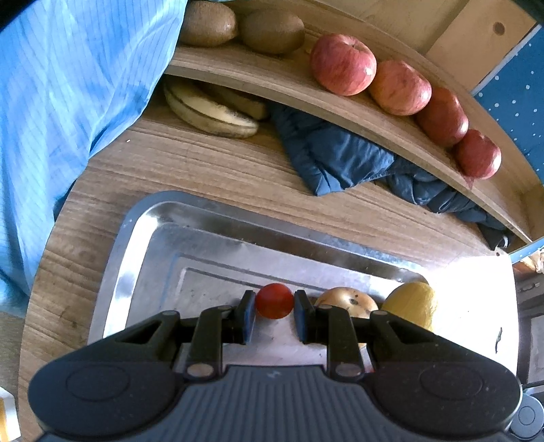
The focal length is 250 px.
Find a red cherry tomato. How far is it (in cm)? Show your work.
Pixel: (274, 301)
Edge pixels: (274, 283), (274, 319)
Apparent span = 319 − 283 = 36 px
Physical span ≈ 2.3 cm
Depth = focal length × physical span ÷ apparent span = 250 × 2.3 ÷ 36 = 16.0 cm
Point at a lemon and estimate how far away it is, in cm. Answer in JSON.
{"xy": [412, 301], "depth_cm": 17.7}
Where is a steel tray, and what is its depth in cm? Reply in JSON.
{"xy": [187, 254], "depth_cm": 18.3}
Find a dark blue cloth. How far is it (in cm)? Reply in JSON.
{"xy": [333, 158], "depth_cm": 23.1}
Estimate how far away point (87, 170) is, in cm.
17.8
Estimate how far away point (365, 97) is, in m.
0.225
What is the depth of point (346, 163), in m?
0.234
